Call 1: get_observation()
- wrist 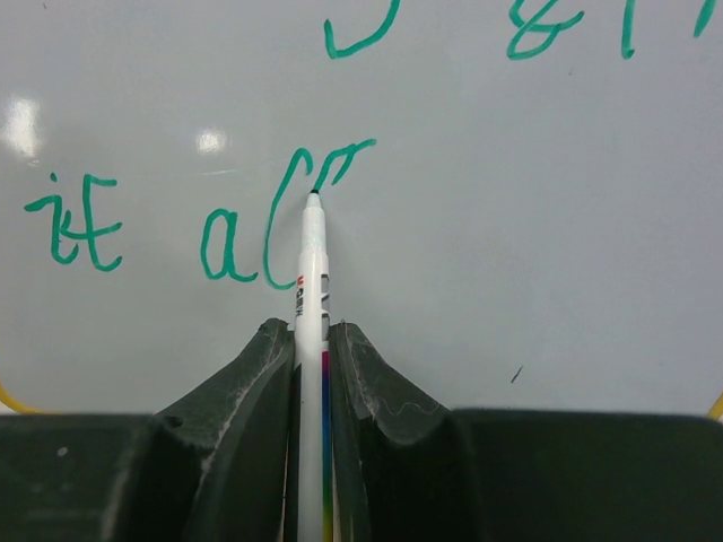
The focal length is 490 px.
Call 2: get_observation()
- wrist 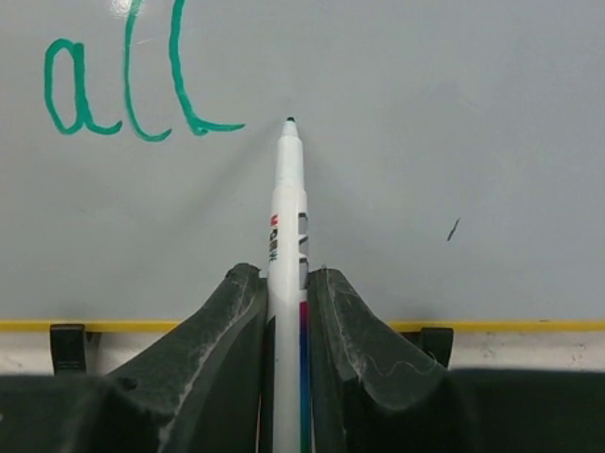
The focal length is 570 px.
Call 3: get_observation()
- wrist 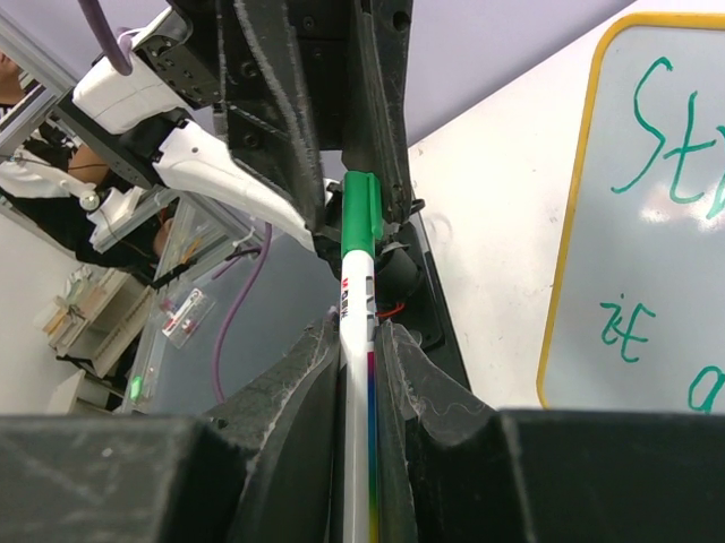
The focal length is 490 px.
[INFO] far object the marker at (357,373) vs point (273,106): point (273,106)
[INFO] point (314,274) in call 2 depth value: 13 centimeters
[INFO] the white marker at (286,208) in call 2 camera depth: 15 centimeters
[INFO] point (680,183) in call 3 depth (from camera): 24 centimeters
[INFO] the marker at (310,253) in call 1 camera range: 15 centimeters
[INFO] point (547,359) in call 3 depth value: 36 centimeters
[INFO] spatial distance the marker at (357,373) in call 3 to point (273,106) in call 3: 13 centimeters
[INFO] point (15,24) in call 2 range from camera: 16 centimeters
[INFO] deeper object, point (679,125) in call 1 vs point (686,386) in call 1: point (686,386) in call 1
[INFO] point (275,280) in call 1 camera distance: 19 centimeters
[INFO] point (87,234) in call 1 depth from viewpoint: 18 centimeters
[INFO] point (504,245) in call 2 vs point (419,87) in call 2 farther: point (504,245) in call 2
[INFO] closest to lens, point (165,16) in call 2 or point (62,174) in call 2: point (165,16) in call 2
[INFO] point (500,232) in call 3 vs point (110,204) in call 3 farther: point (110,204) in call 3
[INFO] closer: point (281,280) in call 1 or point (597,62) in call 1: point (597,62) in call 1
